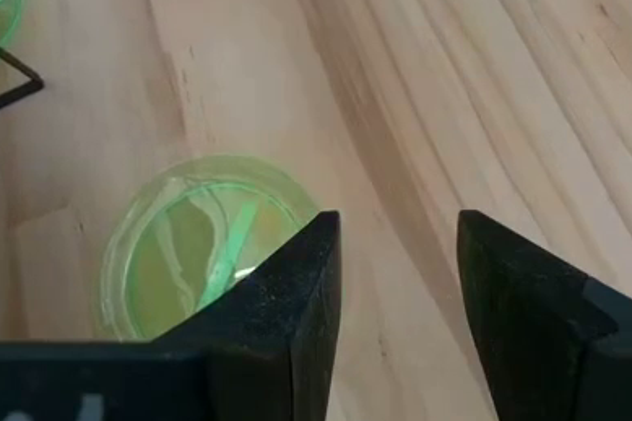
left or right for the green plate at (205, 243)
left
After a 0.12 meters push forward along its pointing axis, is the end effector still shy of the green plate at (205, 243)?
yes
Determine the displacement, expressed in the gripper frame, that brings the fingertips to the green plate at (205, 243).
left 0.111 meters, then down 0.133 meters, then forward 0.213 meters
